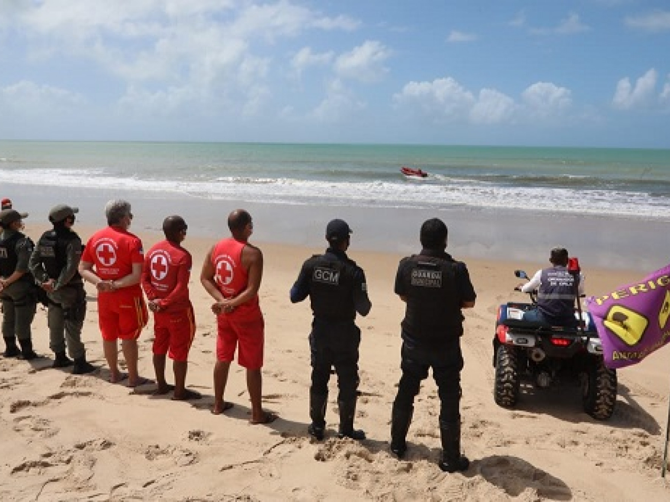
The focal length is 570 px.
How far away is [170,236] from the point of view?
4.76 m

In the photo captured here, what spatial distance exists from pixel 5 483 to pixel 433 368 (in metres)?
2.87

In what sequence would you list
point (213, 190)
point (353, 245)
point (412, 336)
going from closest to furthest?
point (412, 336) < point (353, 245) < point (213, 190)

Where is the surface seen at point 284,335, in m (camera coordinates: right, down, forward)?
(-0.64, 1.07, 7.26)

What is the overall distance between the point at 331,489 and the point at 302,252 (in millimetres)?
8820

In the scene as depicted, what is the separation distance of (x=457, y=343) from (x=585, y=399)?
2.05 m

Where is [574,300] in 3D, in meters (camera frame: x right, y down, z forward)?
(2.14, 0.44, 5.15)

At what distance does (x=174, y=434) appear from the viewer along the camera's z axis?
14.4 ft

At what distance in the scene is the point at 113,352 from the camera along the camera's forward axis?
5.30 m

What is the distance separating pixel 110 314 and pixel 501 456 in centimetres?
348

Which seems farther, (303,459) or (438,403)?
(438,403)

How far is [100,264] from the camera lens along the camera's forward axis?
4968mm

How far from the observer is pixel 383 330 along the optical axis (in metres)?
7.62

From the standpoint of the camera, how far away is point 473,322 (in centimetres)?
804

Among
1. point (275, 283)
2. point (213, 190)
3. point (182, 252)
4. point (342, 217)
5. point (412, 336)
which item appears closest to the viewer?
point (412, 336)

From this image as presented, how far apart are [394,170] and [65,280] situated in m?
38.9

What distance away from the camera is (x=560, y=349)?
5005 millimetres

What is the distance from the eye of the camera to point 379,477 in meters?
3.85

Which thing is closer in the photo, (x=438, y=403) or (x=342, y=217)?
(x=438, y=403)

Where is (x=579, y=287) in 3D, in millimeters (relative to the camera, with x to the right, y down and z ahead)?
(2236, 338, 5246)

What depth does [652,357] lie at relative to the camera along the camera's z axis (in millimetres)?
6772

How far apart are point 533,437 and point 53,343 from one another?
4525 mm

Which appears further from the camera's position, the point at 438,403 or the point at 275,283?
the point at 275,283
